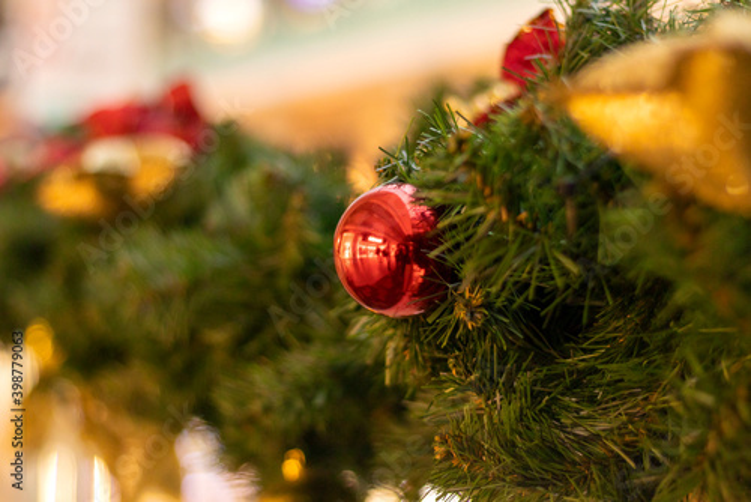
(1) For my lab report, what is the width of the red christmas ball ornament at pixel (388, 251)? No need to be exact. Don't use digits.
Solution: Sixty millimetres
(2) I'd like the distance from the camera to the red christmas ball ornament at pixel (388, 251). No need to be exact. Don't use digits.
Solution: Four hundred sixty-eight millimetres
